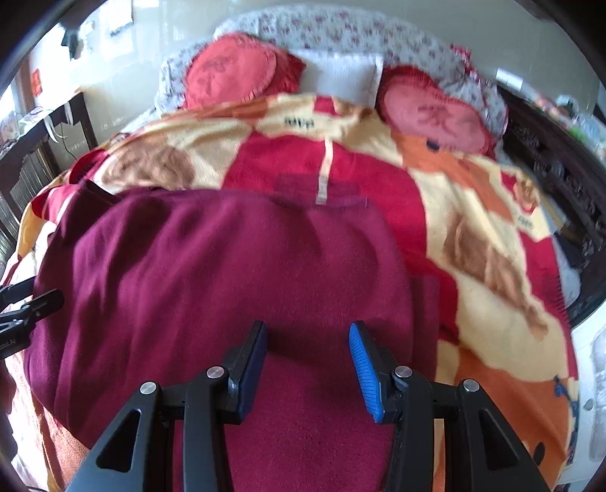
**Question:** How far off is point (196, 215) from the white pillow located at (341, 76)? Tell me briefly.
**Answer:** Somewhere around 607mm.

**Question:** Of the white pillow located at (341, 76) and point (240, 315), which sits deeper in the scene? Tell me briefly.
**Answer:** Probably the white pillow located at (341, 76).

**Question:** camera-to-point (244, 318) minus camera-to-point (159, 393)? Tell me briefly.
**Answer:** Roughly 65mm.

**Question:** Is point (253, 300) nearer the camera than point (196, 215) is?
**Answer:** Yes

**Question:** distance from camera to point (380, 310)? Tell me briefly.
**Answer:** The depth is 127mm.

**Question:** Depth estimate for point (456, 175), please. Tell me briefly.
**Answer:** About 322mm.

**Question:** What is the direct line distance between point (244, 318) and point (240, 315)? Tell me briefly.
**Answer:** About 3mm, straight-line.

